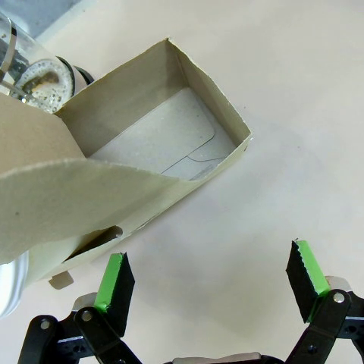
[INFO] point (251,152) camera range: 9in
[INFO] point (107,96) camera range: 8in
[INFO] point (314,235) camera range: 9in
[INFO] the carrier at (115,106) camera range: 8in
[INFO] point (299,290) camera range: 4in
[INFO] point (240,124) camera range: 7in
